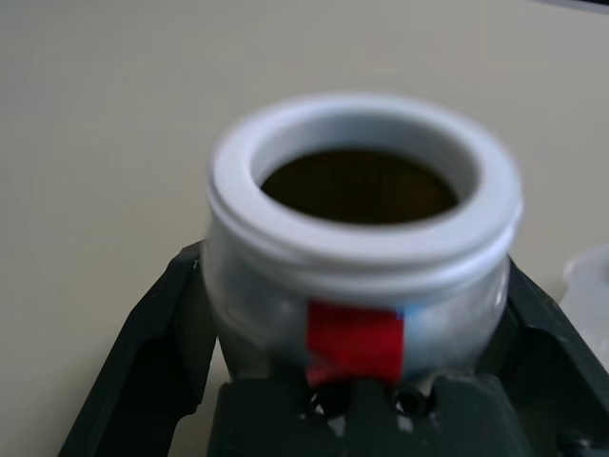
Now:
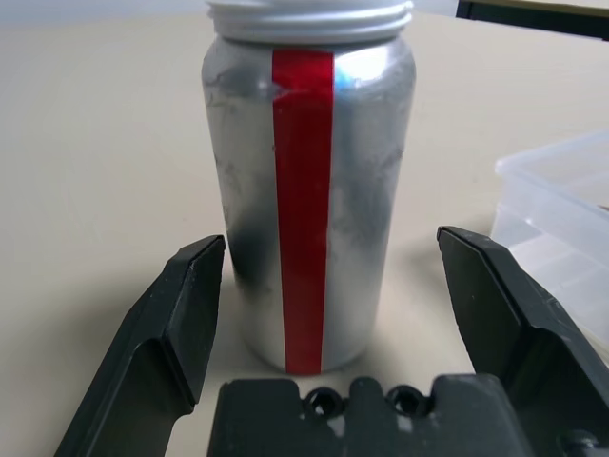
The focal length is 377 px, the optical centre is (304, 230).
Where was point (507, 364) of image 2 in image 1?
on the gripper
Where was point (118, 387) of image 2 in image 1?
on the gripper
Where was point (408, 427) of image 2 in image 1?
on the gripper
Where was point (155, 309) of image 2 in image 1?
on the gripper
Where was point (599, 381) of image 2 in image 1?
on the gripper
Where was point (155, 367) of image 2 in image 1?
on the gripper
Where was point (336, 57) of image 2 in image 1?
moved
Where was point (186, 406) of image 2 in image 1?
on the gripper
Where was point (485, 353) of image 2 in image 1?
on the gripper
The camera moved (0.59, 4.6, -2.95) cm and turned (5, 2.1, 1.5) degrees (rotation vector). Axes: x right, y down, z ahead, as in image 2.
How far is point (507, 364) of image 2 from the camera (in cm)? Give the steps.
Match in image 1: it moves with the camera, so can't triangulate
Depth by eye ≈ 8.4 cm
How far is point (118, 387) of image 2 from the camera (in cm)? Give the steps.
Match in image 1: it moves with the camera, so can't triangulate
Depth by eye ≈ 6.7 cm
